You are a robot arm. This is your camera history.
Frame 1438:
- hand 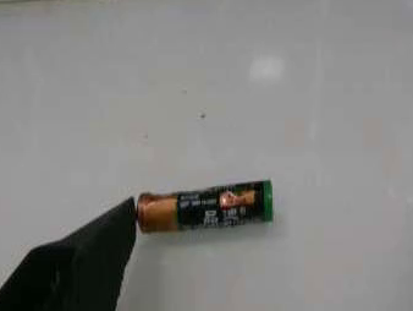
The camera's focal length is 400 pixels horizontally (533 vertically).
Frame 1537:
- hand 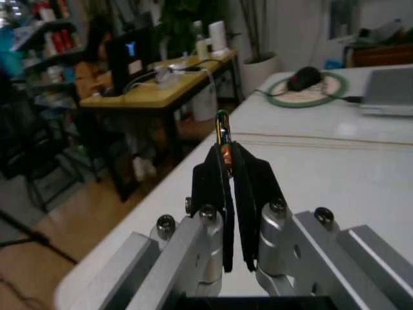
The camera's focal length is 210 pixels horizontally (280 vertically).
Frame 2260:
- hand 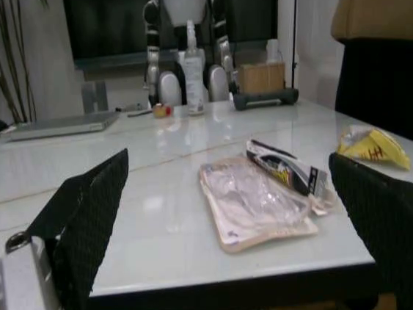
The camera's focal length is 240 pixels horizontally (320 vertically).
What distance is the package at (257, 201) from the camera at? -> ~30.5 cm.
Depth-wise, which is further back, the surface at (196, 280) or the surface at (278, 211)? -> The surface at (278, 211).
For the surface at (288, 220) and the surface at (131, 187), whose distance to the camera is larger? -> The surface at (131, 187).
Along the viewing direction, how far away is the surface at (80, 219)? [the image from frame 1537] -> ~180.3 cm.
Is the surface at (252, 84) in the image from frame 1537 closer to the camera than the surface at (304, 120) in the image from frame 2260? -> No.
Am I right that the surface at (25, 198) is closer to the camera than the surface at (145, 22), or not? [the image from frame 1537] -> Yes.
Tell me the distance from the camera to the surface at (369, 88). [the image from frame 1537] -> ~46.7 cm.
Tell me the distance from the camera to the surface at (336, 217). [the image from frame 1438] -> ~12.2 cm.
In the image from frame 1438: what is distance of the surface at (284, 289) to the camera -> ~10.9 cm.
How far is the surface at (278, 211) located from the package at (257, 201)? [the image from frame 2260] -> ~2.9 cm.
